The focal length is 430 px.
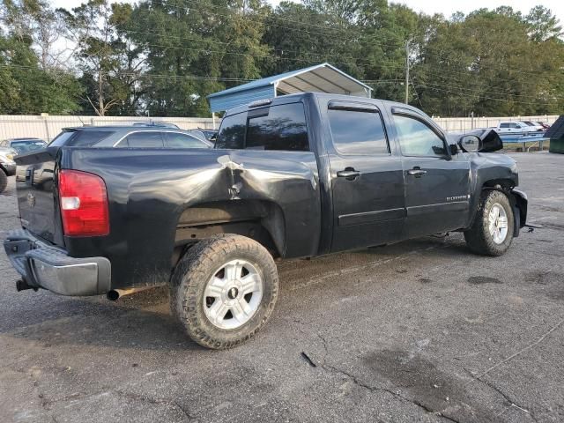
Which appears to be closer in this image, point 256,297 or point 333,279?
point 256,297

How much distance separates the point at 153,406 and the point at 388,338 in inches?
68.1

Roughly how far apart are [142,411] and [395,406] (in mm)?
1435

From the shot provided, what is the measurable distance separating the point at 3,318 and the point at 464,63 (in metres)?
63.0

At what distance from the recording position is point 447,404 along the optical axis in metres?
2.46

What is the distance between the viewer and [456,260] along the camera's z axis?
525 centimetres

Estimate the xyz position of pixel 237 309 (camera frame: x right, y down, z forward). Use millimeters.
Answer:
(-330, 729, 3209)

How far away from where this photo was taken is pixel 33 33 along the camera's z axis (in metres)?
36.5

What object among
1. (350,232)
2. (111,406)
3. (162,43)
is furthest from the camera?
(162,43)

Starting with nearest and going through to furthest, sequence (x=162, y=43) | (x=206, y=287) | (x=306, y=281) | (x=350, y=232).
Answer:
1. (x=206, y=287)
2. (x=350, y=232)
3. (x=306, y=281)
4. (x=162, y=43)

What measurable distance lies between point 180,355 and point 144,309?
0.98m

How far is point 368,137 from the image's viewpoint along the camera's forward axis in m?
4.14

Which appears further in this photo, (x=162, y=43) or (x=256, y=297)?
(x=162, y=43)

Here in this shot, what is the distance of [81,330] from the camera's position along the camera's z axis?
3.50 metres

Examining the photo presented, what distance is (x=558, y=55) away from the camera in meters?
64.6

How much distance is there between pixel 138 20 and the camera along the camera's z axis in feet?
127

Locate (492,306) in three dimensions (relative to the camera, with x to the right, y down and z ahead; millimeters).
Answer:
(1860, 838, 3830)

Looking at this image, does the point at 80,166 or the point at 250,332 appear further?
the point at 250,332

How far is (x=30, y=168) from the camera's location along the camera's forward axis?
3.24 metres

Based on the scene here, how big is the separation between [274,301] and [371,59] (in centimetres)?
5421

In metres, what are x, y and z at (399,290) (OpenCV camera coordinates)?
(1.16, 0.78, 4.28)

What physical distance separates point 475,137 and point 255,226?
9.82ft

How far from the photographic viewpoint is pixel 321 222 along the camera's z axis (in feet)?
12.0
